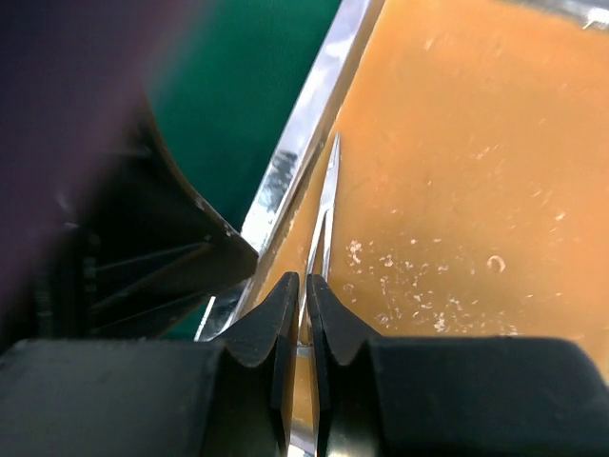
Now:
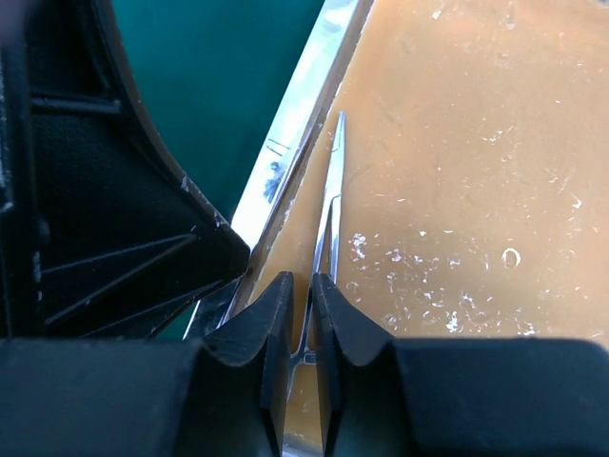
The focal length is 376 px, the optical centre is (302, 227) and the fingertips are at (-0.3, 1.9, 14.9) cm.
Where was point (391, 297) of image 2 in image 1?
[383, 299]
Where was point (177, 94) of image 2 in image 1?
[198, 119]
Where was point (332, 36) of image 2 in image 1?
[332, 67]
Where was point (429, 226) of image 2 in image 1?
[419, 234]
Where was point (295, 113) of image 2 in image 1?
[298, 135]
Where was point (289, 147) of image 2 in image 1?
[293, 164]
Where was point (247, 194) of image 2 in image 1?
[255, 206]
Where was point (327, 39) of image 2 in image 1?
[328, 70]
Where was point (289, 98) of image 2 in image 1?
[293, 123]
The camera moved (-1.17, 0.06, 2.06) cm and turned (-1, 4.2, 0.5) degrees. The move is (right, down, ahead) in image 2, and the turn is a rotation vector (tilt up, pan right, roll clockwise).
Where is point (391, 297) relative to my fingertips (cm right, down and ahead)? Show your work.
Match in image 1: (383, 299)
Lens distortion: small
With the camera's turn undone = (383, 299) rotated by (1, -4.2, -0.5) degrees = (355, 291)
Parallax in x = 355 - 391 = -36 px
Pixels from centre = 355 - 302 = 53 px
Depth = (focal length * move right - pixels from centre * move ahead) / parallax = (376 * (-1.17) - 53 * 2.06) / (-36) = (-439.92 - 109.18) / (-36) = -549.1 / (-36) = 15.3 cm
Right of the camera = (x - centre x) * depth / focal length = (391 - 302) * 15.3 / 376 = 3.6 cm
Down from the camera = (y - centre y) * depth / focal length = (297 - 227) * 15.3 / 376 = 2.8 cm
From the fingertips = (right, down, depth) - fingertips = (3.6, 2.8, 15.3) - (-0.3, 1.9, 14.9) = (3.9, 0.9, 0.4) cm
If I closed now, would that point be between the fingertips? maybe
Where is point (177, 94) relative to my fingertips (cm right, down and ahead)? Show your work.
Match in image 1: (198, 119)
Lens distortion: small
With the camera's turn undone = (198, 119) rotated by (1, -4.2, -0.5) degrees = (166, 110)
Parallax in y = 110 - 94 = 16 px
Pixels from centre = 110 - 227 = -117 px
Depth = (focal length * move down - pixels from centre * move ahead) / parallax = (376 * 0.06 - (-117) * 2.06) / 16 = (22.56 - (-241.02)) / 16 = 263.58 / 16 = 16.5 cm
Right of the camera = (x - centre x) * depth / focal length = (177 - 302) * 16.5 / 376 = -5.5 cm
Down from the camera = (y - centre y) * depth / focal length = (94 - 227) * 16.5 / 376 = -5.8 cm
From the fingertips = (right, down, depth) - fingertips = (-5.5, -5.8, 16.5) - (-0.3, 1.9, 14.9) = (-5.2, -7.7, 1.6) cm
If I closed now, would that point be between the fingertips? no
